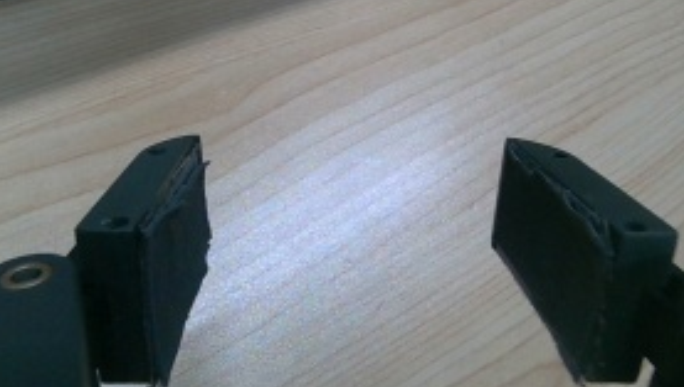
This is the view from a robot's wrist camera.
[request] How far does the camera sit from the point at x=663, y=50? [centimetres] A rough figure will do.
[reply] Its depth is about 25 centimetres.
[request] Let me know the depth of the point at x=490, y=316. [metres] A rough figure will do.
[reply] Roughly 0.16 metres.
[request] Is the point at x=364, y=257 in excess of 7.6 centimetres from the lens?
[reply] Yes.
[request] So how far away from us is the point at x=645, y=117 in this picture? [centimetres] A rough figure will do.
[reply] Estimated at 22 centimetres.
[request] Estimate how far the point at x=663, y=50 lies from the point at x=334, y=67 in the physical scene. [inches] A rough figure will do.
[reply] Best guess: 6 inches.
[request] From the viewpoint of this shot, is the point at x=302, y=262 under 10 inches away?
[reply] Yes.
